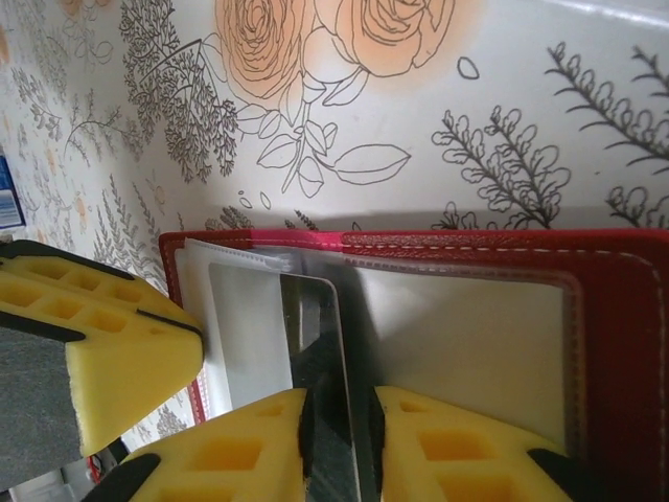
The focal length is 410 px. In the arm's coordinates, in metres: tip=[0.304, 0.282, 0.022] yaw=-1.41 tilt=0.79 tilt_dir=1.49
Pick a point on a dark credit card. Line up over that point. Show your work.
Dark credit card: pixel (319, 335)
Spot straight below the gripper: (349, 401)
Error right in the image ≈ -0.009 m
Error up in the image ≈ 0.015 m
Image right, in the arm's axes = (cos(yaw), sin(yaw)) = (cos(-1.41), sin(-1.41)) = (0.160, -0.987)
Image up, in the arm's axes = (-sin(yaw), cos(yaw)) = (0.987, 0.160)
Move = error right × image right + error up × image up = -0.009 × (0.160, -0.987) + 0.015 × (0.987, 0.160) = (0.013, 0.011) m
New position = tip + move = (0.304, 0.282) + (0.013, 0.011) = (0.317, 0.293) m
Distance to move = √(0.013² + 0.011²) = 0.017 m
Lined up to begin with (within 0.02 m)? 0.017 < 0.02, so yes
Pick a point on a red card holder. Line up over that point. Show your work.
Red card holder: pixel (617, 315)
Spot straight below the gripper: (349, 401)
Error right in the image ≈ 0.048 m
Error up in the image ≈ 0.035 m
Image right, in the arm's axes = (cos(yaw), sin(yaw)) = (cos(-1.41), sin(-1.41)) = (0.160, -0.987)
Image up, in the arm's axes = (-sin(yaw), cos(yaw)) = (0.987, 0.160)
Move = error right × image right + error up × image up = 0.048 × (0.160, -0.987) + 0.035 × (0.987, 0.160) = (0.042, -0.042) m
New position = tip + move = (0.304, 0.282) + (0.042, -0.042) = (0.346, 0.240) m
Distance to move = √(0.042² + (-0.042)²) = 0.059 m
Lined up to begin with (within 0.02 m)? 0.059 ≥ 0.02, so no
